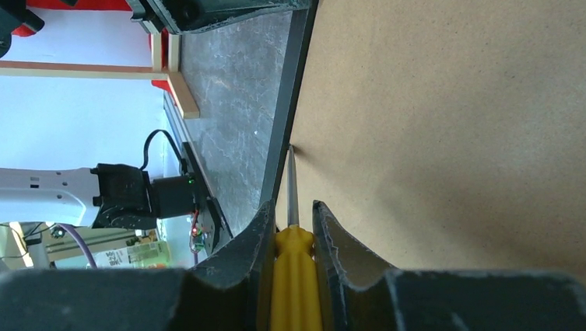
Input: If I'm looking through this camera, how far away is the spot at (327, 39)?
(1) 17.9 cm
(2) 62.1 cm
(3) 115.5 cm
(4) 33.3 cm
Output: 1
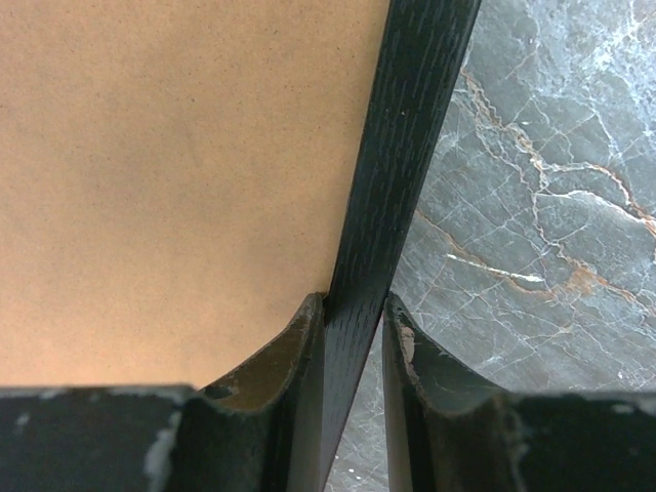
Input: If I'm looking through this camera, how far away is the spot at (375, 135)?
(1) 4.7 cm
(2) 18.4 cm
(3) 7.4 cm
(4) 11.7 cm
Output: 4
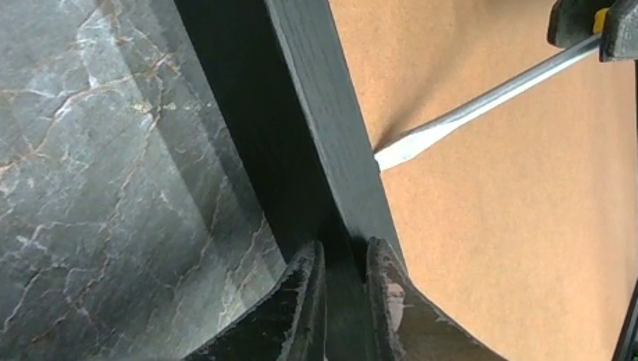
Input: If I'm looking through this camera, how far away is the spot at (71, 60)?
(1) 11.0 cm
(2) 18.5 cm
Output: 1
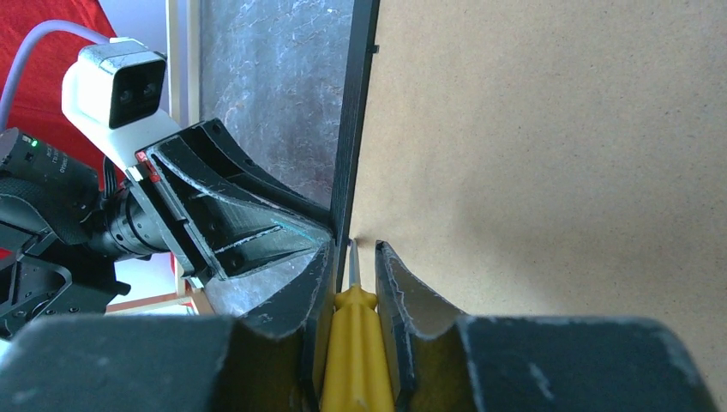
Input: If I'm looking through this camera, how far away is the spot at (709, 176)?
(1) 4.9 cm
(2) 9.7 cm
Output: 2
